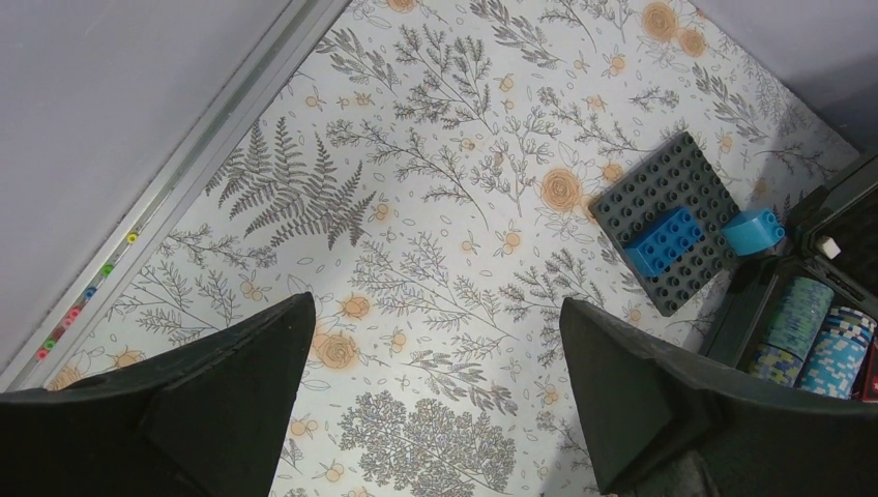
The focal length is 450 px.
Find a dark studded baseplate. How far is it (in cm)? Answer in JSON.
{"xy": [675, 180], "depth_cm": 41.9}
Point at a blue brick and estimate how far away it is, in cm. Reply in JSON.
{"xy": [672, 233], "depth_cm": 39.1}
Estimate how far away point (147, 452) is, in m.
0.07
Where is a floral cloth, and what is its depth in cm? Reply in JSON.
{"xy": [465, 113], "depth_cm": 39.3}
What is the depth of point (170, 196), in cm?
37.8
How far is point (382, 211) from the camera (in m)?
0.38
